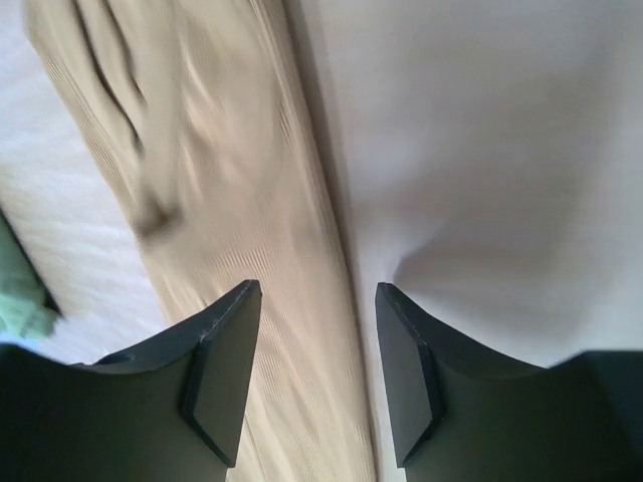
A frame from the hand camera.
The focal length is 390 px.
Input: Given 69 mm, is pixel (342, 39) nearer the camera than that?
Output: No.
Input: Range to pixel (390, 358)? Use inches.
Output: Looks like 4.6 in.
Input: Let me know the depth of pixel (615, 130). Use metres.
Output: Its depth is about 0.093 m.
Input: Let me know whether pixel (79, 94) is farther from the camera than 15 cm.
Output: Yes.
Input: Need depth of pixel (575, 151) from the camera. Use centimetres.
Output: The depth is 9.9 cm.
